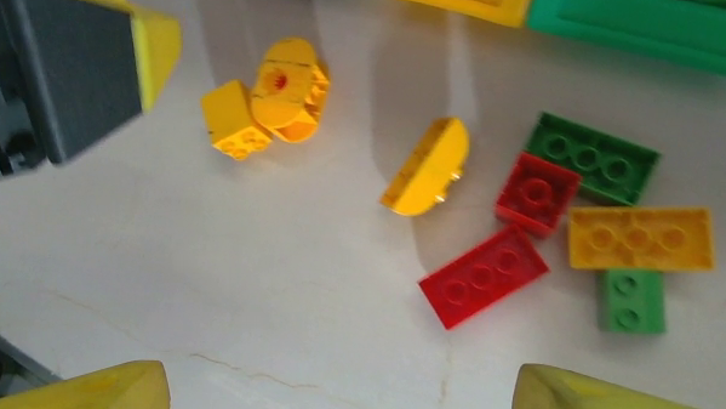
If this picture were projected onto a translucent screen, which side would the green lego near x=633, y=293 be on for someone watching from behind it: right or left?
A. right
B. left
B
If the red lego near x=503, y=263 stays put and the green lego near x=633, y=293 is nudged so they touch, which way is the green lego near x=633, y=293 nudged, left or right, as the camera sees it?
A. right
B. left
B
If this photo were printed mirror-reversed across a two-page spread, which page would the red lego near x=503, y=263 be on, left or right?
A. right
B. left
B
